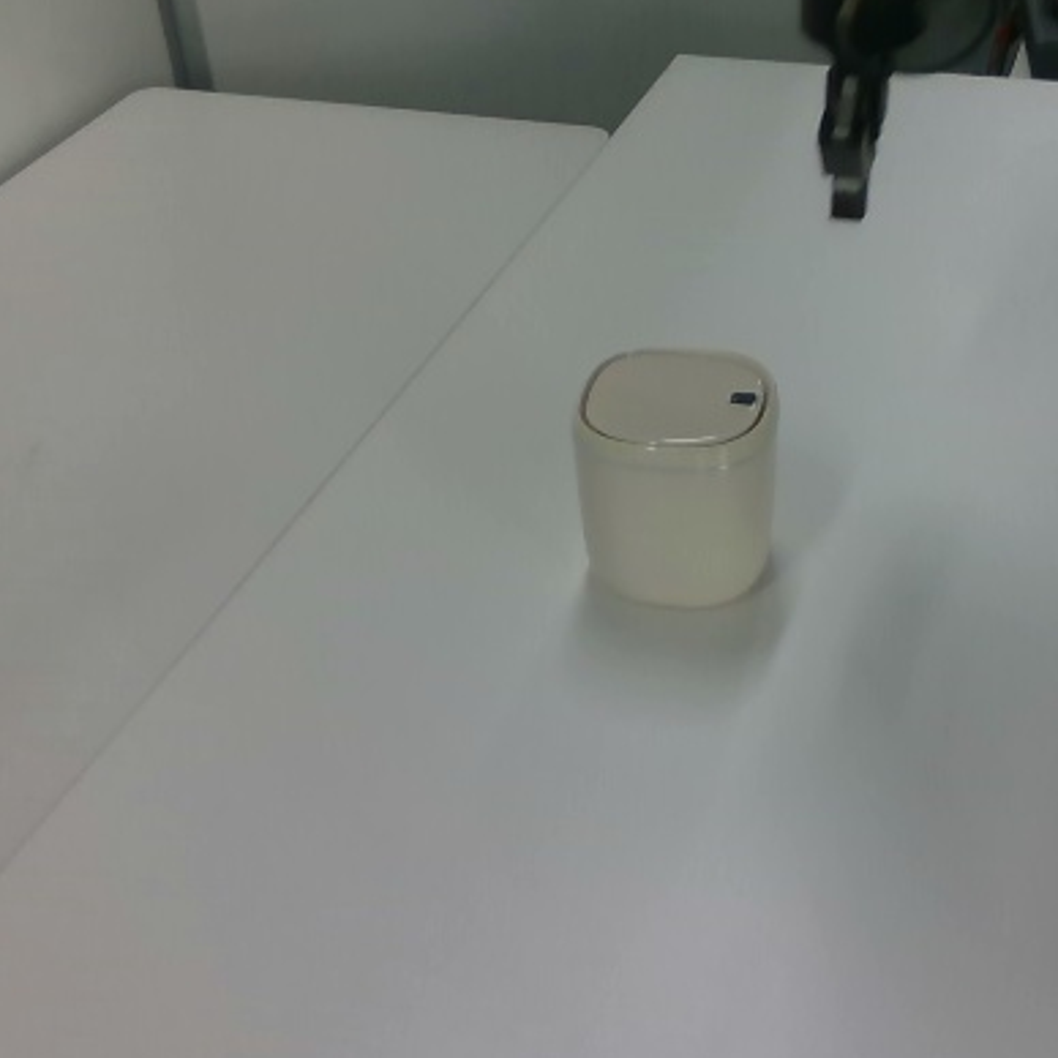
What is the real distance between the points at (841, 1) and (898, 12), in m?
0.034
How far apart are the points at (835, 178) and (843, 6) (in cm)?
13.2
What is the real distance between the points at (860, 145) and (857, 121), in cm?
3.4
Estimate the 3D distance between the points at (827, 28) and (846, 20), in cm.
1.4
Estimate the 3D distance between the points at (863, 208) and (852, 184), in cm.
2.2
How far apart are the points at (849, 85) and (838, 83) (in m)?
0.007
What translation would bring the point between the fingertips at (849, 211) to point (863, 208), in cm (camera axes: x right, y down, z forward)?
0.7, 0.1, -1.3
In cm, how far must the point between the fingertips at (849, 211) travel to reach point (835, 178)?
3.0
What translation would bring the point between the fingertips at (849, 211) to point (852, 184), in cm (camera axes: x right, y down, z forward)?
-0.3, -1.2, -2.8
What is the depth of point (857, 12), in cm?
94.9
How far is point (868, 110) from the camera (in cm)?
99.8
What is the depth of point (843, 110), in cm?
97.9
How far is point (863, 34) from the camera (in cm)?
95.7
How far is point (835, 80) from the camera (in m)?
0.979
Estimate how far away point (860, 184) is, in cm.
105.4
